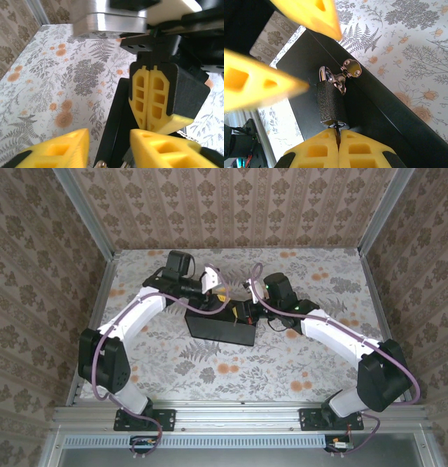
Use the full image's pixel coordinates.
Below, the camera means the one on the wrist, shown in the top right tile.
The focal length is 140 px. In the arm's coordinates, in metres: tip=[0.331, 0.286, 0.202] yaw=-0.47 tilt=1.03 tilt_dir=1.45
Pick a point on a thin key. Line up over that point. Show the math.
Thin key: pixel (336, 128)
Spot straight below the gripper: (338, 135)
Offset right in the picture ≈ 0.001 m
Offset up in the picture ≈ 0.004 m
Picture right, in the arm's axes = (cos(yaw), sin(yaw)) = (cos(-0.47), sin(-0.47)) = (0.892, -0.453)
Picture up, in the arm's axes = (-sin(yaw), cos(yaw)) = (0.453, 0.892)
Move = offset right × picture right + offset up × picture up = 0.001 × (0.892, -0.453) + 0.004 × (0.453, 0.892) = (0.003, 0.003) m
Target = tip + move = (0.331, 0.286) + (0.003, 0.003) = (0.334, 0.289) m
Distance to move = √(0.003² + 0.003²) = 0.004 m
Lined up to begin with (within 0.02 m)? 0.004 < 0.02, so yes
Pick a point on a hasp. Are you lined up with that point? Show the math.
Hasp: pixel (345, 75)
Spot straight below the gripper: (338, 135)
Offset right in the picture ≈ 0.006 m
Offset up in the picture ≈ 0.049 m
Picture right, in the arm's axes = (cos(yaw), sin(yaw)) = (cos(-0.47), sin(-0.47)) = (0.892, -0.453)
Picture up, in the arm's axes = (-sin(yaw), cos(yaw)) = (0.453, 0.892)
Move = offset right × picture right + offset up × picture up = 0.006 × (0.892, -0.453) + 0.049 × (0.453, 0.892) = (0.028, 0.041) m
Target = tip + move = (0.331, 0.286) + (0.028, 0.041) = (0.359, 0.327) m
Distance to move = √(0.028² + 0.041²) = 0.050 m
Lined up (within 0.02 m)? 0.050 ≥ 0.02, so no
